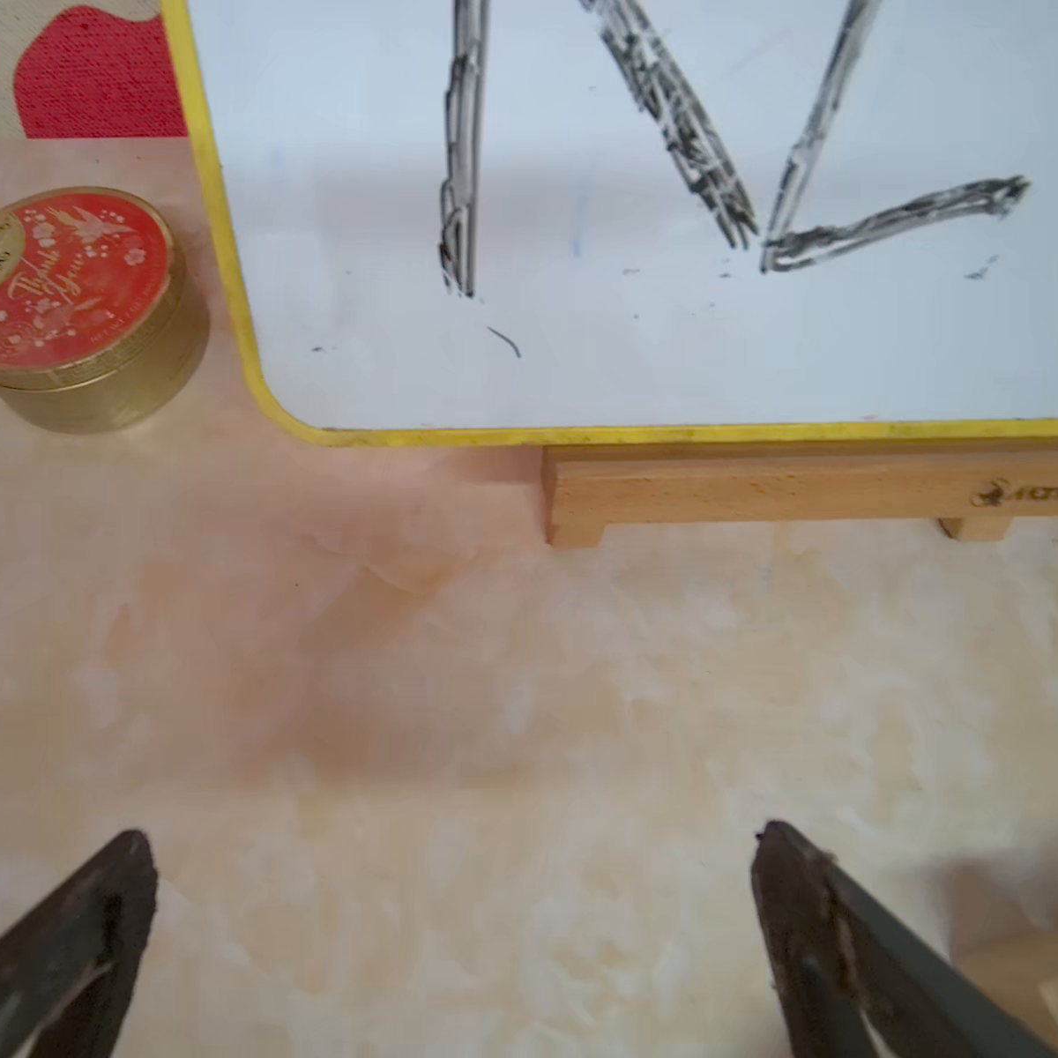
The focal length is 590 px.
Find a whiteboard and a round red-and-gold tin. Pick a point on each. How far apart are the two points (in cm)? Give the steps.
Whiteboard: pixel (708, 347), depth ≈ 17.6 cm
Round red-and-gold tin: pixel (63, 303), depth ≈ 23.7 cm
Difference across the image ≈ 23.4 cm
Depth difference = 23.7 − 17.6 = 6.1 cm
Total distance = √(difference across the image² + depth difference²) = √(23.4² + 6.1²) = 24.2 cm
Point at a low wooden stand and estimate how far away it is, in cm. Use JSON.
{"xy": [862, 489], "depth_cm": 18.0}
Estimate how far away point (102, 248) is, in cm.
25.0
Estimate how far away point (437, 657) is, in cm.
21.7
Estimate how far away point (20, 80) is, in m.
0.340
